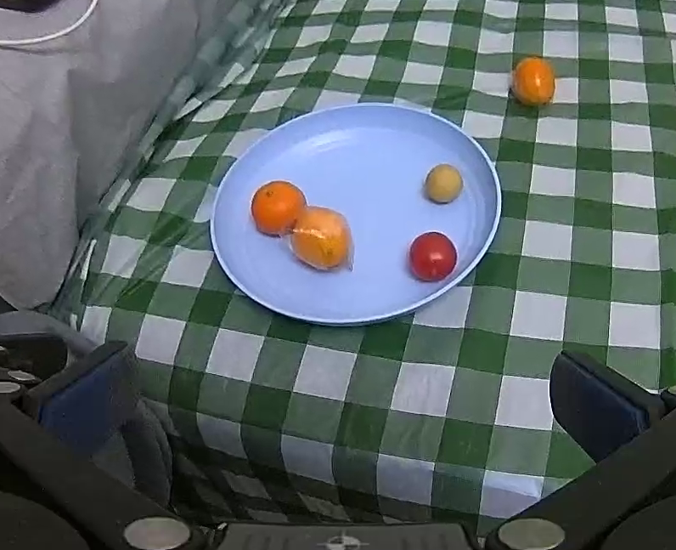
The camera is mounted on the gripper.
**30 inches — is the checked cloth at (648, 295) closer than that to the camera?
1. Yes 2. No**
1. Yes

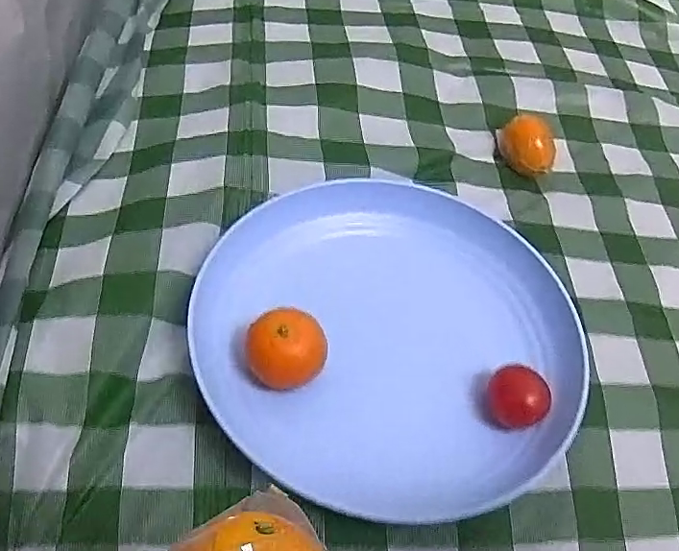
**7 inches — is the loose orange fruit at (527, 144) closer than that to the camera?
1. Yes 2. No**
2. No

